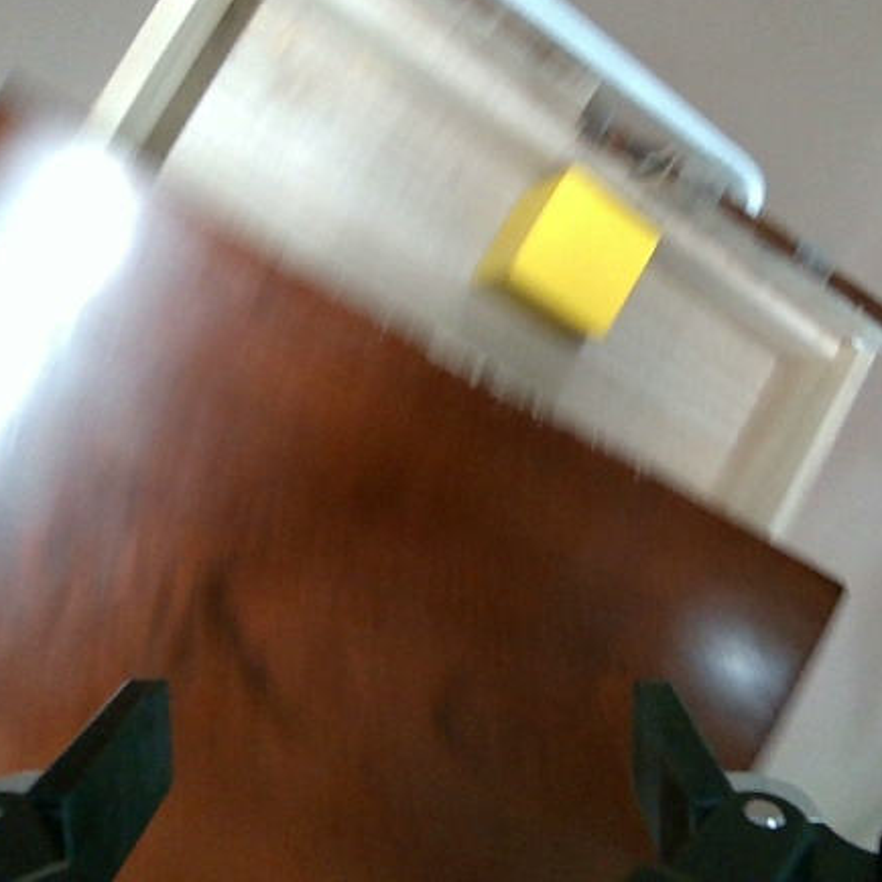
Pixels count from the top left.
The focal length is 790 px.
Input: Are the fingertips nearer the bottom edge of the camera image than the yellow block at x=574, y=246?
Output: yes
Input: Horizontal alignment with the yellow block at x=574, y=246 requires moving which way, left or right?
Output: right
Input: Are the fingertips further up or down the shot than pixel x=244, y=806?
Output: up
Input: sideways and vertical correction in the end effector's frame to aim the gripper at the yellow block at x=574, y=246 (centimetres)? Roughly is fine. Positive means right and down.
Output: (6, -11)
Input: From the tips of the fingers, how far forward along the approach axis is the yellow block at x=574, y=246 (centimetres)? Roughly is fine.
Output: 18
